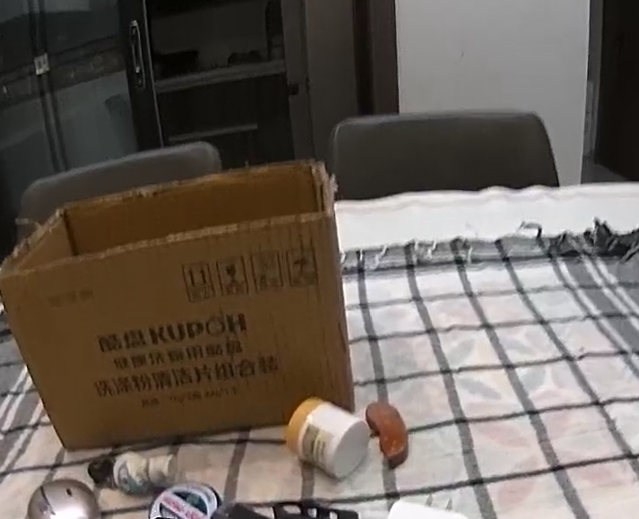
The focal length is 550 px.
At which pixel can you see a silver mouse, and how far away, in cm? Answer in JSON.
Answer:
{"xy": [63, 509], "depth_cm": 29.7}

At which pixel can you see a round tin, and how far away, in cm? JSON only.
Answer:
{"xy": [184, 507], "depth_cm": 30.1}

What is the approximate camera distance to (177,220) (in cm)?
46.1

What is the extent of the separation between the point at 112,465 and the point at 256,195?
239 millimetres

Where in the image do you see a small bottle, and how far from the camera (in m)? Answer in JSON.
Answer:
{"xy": [142, 469], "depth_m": 0.329}

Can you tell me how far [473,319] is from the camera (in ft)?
1.586

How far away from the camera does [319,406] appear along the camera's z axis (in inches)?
13.37

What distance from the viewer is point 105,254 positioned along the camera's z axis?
31.8cm

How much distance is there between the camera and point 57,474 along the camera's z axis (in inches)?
14.39

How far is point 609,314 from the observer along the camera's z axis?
0.464m

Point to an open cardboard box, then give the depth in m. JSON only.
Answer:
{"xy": [191, 319], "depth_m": 0.338}

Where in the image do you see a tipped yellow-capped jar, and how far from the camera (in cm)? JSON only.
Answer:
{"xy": [330, 436], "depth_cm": 31.8}

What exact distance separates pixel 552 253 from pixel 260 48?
11.182 feet

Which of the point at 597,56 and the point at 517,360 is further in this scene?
the point at 597,56

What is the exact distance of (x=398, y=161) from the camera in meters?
0.860

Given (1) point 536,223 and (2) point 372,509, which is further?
(1) point 536,223

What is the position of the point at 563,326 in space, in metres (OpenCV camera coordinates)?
(0.215, 0.056, 0.454)

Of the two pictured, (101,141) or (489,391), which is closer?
(489,391)

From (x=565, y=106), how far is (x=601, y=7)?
7.798 ft

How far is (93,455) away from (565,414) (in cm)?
35.4

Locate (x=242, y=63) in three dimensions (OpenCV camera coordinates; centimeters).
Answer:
(-55.8, -134.3, 359.7)

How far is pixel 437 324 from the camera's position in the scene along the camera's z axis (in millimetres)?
480
